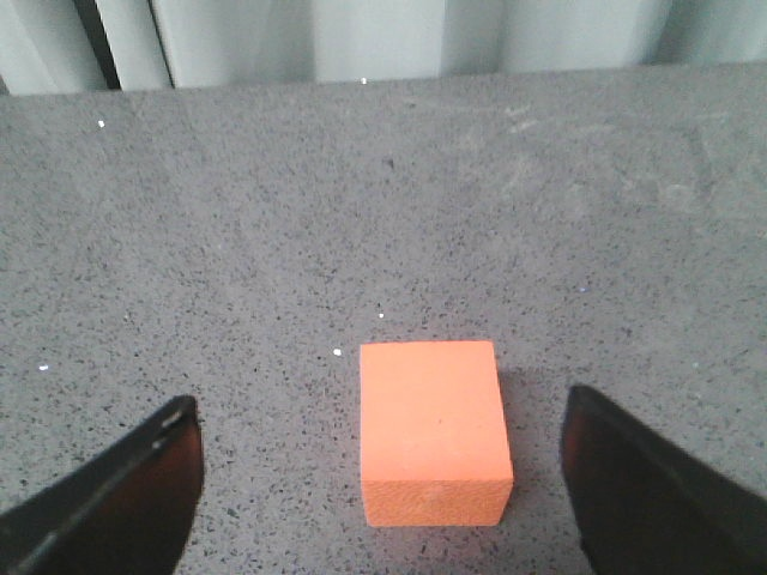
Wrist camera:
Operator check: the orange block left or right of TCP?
Right
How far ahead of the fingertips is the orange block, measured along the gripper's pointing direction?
About 96 millimeters
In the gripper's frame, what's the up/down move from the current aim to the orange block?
81 millimeters down
